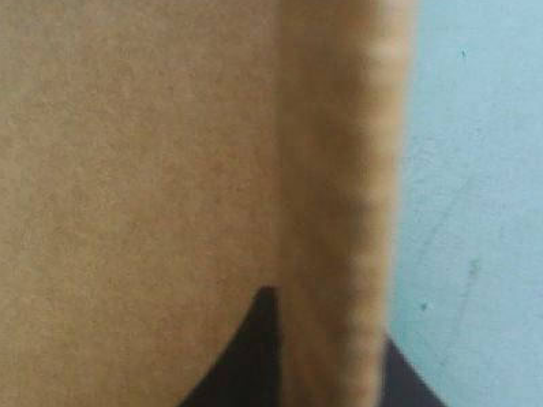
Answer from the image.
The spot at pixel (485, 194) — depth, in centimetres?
About 42 centimetres
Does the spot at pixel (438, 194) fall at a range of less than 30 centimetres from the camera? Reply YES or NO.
NO
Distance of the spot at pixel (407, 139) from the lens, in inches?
About 17 inches
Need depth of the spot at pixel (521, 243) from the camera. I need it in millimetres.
About 406 millimetres
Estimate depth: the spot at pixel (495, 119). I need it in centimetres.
About 43 centimetres
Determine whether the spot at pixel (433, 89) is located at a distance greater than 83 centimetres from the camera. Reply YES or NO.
NO
